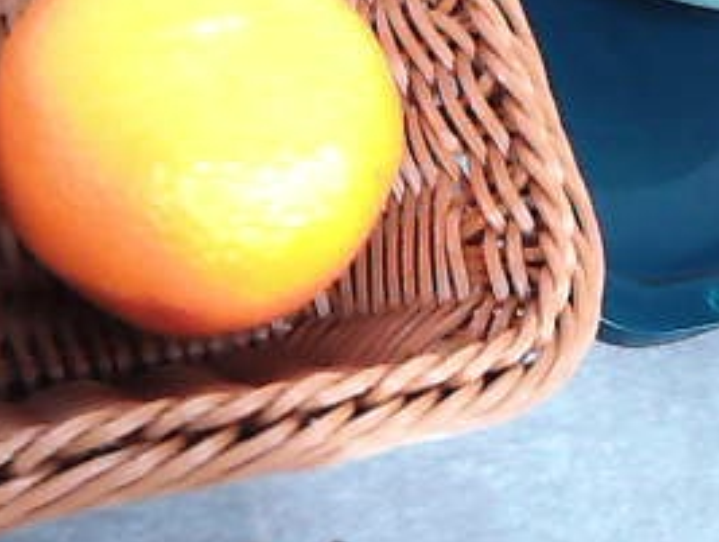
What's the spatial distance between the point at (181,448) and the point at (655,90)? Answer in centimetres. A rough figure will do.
Close to 19 cm.
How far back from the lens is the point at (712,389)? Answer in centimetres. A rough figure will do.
Around 30 cm.
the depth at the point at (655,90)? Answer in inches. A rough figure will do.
That's 13 in.
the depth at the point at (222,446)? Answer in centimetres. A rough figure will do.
I'd say 19 cm.
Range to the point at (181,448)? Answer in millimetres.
It's 191 mm away.
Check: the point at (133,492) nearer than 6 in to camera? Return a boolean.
False
